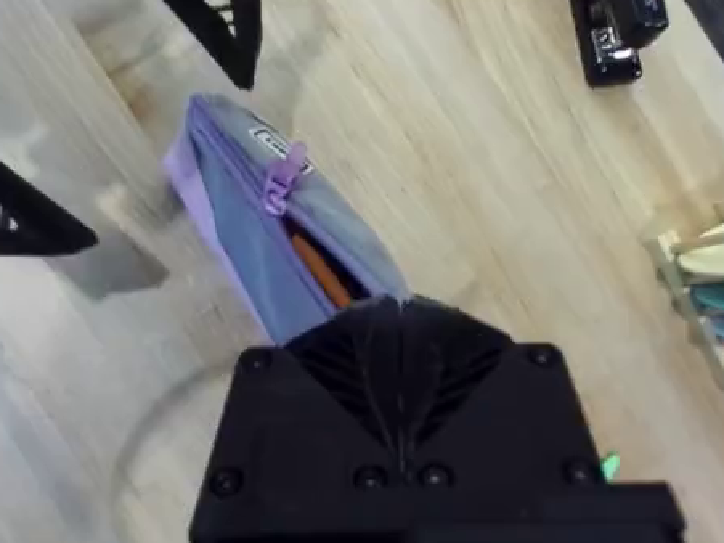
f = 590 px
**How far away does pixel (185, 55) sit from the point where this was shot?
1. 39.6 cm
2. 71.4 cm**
1

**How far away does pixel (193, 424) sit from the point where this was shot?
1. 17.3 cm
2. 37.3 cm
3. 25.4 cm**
2

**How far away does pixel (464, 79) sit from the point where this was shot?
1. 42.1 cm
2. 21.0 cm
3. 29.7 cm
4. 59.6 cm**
1

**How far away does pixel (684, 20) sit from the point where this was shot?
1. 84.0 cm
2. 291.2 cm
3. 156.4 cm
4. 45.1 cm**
4

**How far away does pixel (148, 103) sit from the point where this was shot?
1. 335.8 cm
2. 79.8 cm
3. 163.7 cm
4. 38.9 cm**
4

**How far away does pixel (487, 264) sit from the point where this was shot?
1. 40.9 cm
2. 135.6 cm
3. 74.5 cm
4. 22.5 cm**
1

